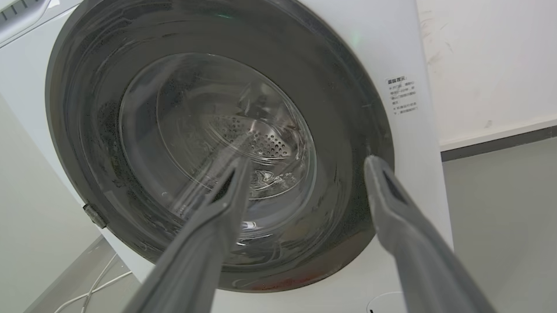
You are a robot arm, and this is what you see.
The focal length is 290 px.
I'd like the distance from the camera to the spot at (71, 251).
Around 1.242 metres
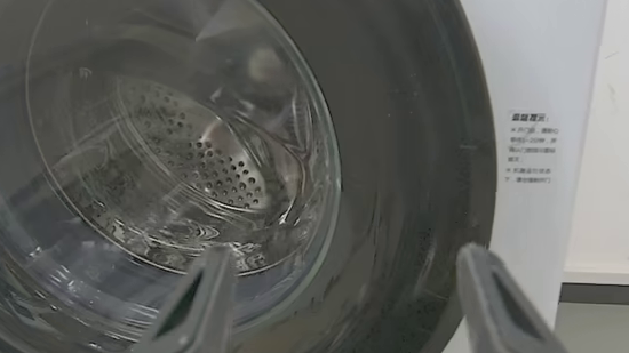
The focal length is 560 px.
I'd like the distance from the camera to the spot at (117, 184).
Around 0.477 metres
